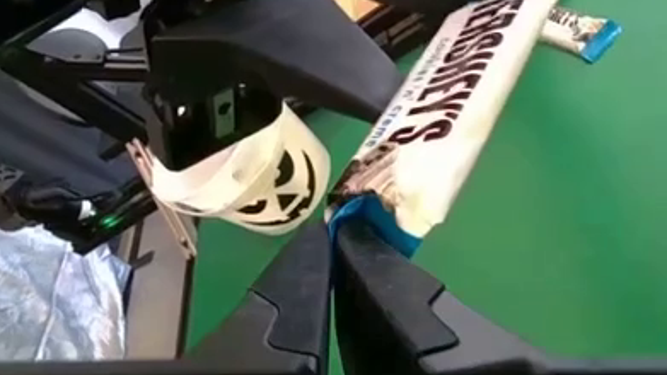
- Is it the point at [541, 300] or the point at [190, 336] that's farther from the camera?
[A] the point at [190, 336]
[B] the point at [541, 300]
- [A]
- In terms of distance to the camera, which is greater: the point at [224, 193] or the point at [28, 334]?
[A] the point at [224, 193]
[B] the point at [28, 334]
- [B]
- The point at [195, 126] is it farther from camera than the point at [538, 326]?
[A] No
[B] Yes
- [A]
